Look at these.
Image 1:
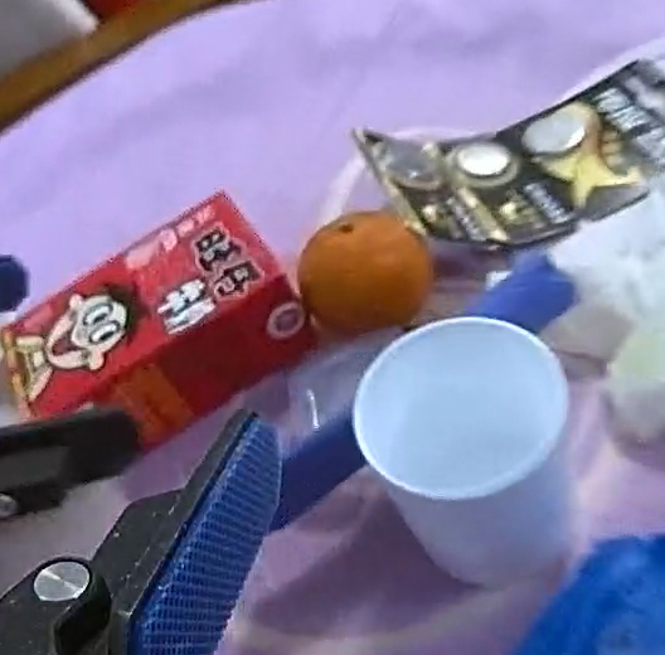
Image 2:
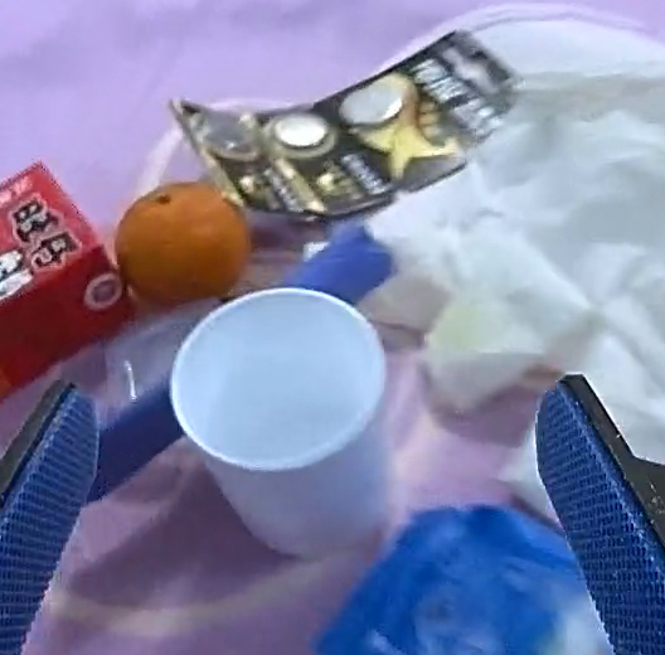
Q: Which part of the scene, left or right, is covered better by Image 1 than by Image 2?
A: Left
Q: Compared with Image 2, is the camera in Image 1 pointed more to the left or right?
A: Left
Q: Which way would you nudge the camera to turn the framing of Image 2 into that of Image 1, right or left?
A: Left
